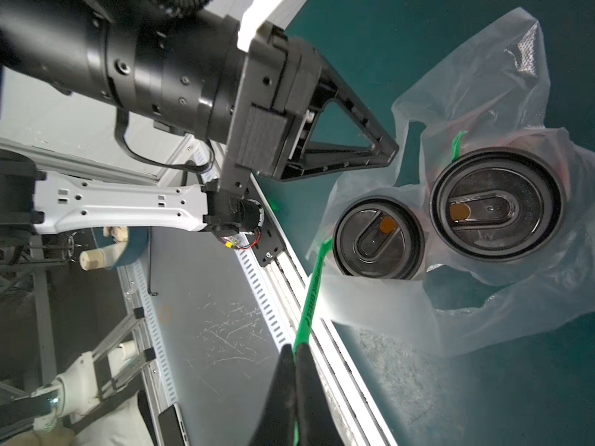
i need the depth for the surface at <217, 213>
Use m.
The surface at <217, 213> has a depth from the camera of 0.410m.

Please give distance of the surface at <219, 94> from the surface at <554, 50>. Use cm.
The distance separating the surface at <219, 94> and the surface at <554, 50> is roughly 44.9cm.

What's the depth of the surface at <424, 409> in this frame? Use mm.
The depth of the surface at <424, 409> is 369mm.

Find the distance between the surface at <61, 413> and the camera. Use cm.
From where the picture was taken, the surface at <61, 413> is about 72.1cm away.

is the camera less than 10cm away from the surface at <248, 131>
no

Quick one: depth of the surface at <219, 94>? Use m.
The estimated depth of the surface at <219, 94> from the camera is 0.134m.

